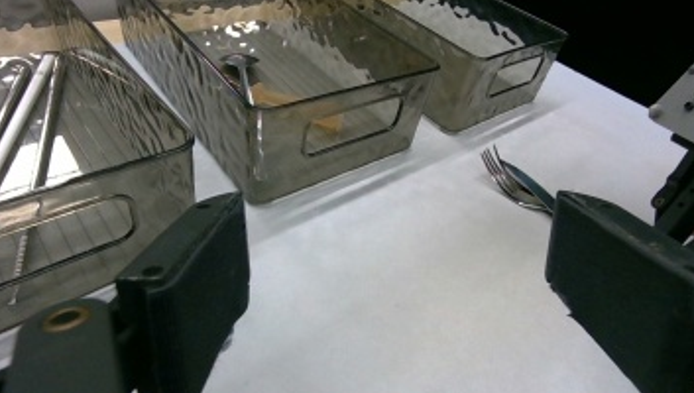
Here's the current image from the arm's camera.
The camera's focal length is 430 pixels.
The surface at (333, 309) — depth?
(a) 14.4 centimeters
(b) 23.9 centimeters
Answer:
(b) 23.9 centimeters
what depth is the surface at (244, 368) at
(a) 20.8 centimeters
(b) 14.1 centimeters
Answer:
(a) 20.8 centimeters
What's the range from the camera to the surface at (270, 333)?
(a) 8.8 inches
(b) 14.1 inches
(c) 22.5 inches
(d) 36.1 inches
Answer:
(a) 8.8 inches
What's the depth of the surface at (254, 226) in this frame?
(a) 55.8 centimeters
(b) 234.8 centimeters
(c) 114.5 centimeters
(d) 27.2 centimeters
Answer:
(d) 27.2 centimeters
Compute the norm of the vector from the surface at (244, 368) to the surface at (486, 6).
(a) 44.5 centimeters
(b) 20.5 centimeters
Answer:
(a) 44.5 centimeters
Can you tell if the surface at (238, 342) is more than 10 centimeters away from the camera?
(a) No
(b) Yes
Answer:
(b) Yes
